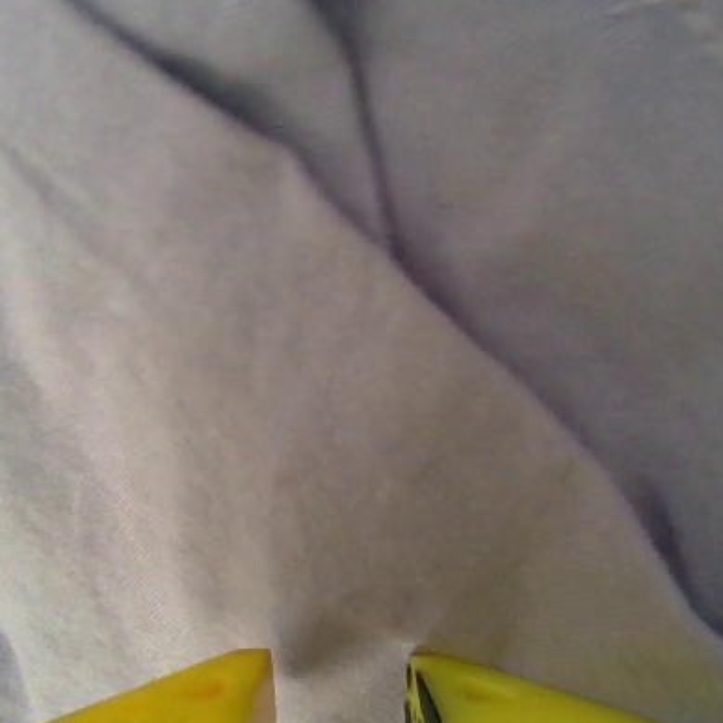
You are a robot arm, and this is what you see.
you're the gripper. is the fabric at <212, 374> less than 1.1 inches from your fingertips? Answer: No.
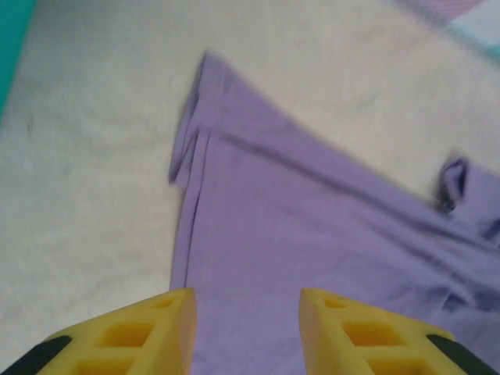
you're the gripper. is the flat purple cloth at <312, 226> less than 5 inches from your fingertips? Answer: No.
